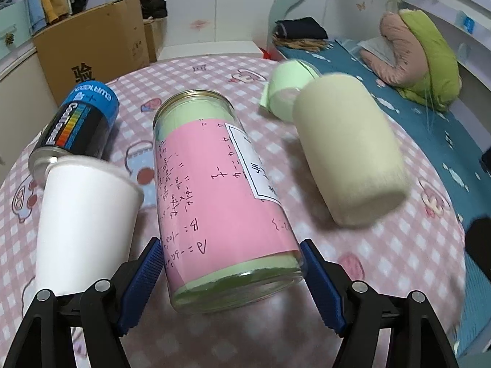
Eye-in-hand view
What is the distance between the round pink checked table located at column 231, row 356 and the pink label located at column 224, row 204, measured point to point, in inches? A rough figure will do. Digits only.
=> 4
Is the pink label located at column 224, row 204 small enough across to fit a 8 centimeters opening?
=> Yep.
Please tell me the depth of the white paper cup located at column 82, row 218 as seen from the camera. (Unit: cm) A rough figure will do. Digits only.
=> 9
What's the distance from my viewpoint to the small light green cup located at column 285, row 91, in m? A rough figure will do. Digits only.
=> 0.20
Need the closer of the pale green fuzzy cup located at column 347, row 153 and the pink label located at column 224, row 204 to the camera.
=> pink label
